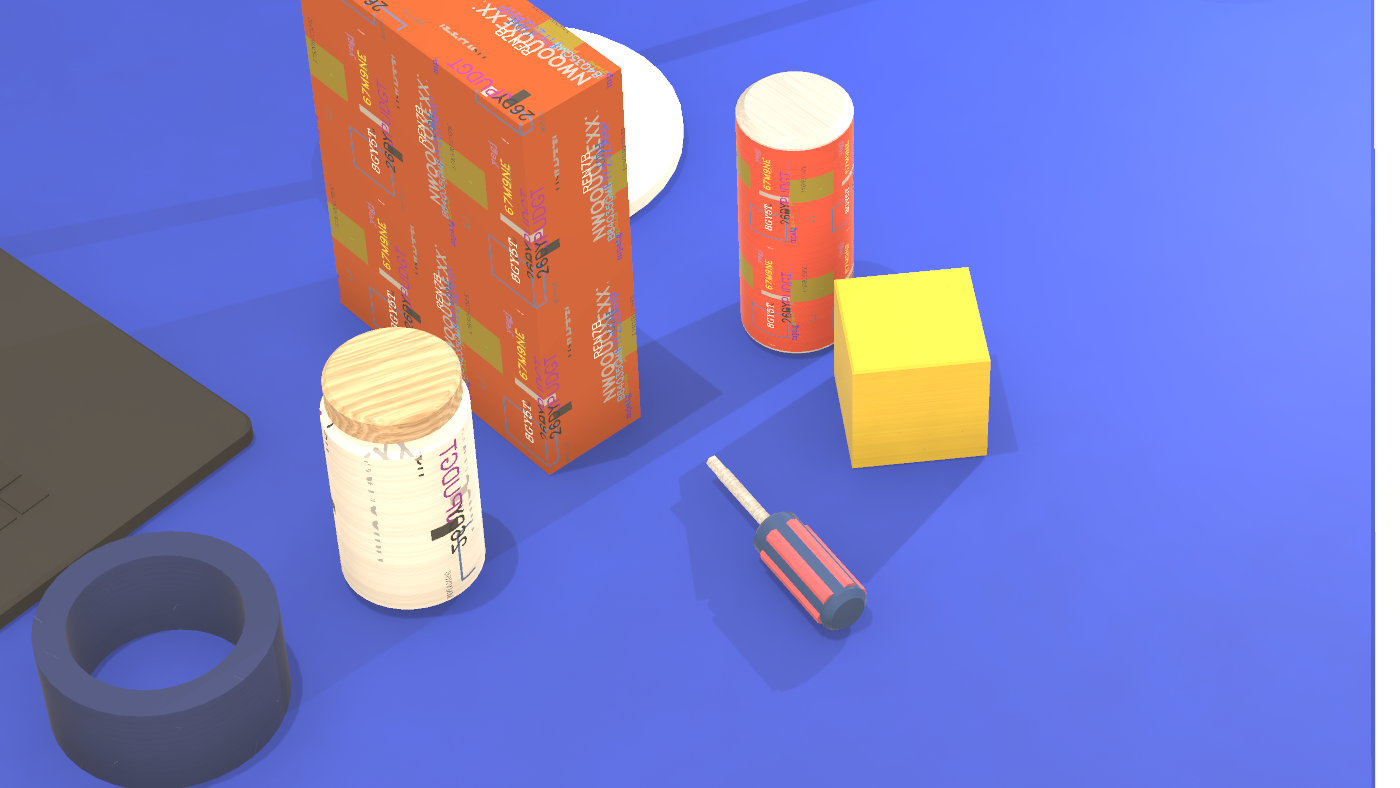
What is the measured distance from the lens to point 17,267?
69.57 inches

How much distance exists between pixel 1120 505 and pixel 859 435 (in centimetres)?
12.1

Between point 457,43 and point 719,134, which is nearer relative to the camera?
point 457,43

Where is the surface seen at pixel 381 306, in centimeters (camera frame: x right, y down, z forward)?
(-14.9, -4.1, 172.5)

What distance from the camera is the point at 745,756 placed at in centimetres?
155.6

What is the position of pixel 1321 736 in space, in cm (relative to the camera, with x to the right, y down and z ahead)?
(26.2, 14.4, 155.5)

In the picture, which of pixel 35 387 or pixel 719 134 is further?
pixel 719 134

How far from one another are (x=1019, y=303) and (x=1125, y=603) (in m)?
0.195

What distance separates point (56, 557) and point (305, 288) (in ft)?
0.680

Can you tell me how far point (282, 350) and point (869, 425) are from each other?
0.944 feet

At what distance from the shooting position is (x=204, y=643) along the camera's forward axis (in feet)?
5.280

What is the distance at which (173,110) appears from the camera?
6.119 feet

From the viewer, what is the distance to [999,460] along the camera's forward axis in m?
1.674

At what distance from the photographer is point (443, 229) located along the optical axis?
1.633 metres

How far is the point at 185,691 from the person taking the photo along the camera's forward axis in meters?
1.527

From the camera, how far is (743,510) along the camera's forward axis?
1.657 metres

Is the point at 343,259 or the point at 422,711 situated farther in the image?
the point at 343,259
